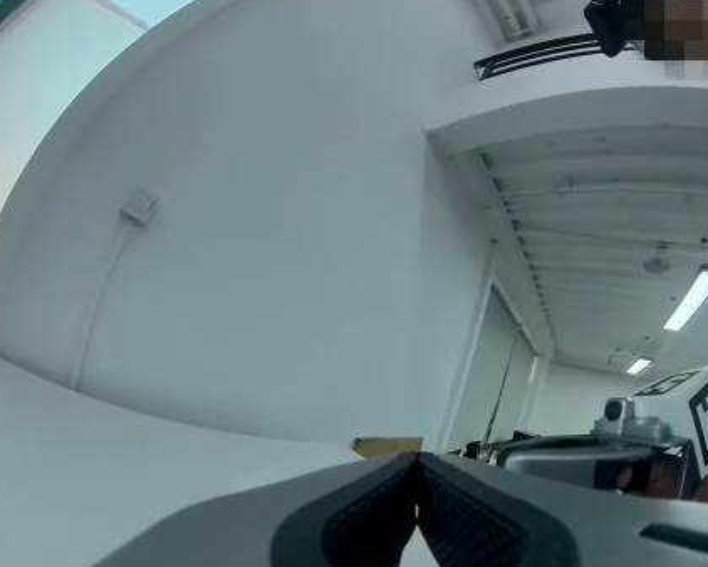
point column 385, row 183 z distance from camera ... 113.0 centimeters
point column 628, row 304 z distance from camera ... 172.6 centimeters
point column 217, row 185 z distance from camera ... 72.4 centimeters
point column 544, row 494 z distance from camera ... 4.3 centimeters
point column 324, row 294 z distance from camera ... 94.8 centimeters
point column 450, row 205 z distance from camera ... 147.4 centimeters
